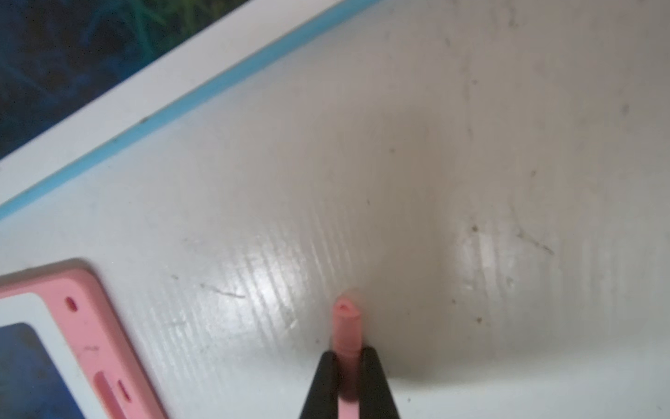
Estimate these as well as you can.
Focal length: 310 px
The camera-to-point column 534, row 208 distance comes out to 7.8 centimetres.
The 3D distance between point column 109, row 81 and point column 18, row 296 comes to 7.4 centimetres.
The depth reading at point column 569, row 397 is 9.3 centimetres.
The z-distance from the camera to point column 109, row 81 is 7.8 centimetres.
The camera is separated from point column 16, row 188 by 9.0 centimetres.
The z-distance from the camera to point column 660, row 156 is 7.2 centimetres.
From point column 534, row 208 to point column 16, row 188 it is 14.2 centimetres.
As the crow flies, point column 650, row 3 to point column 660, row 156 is 3.2 centimetres.
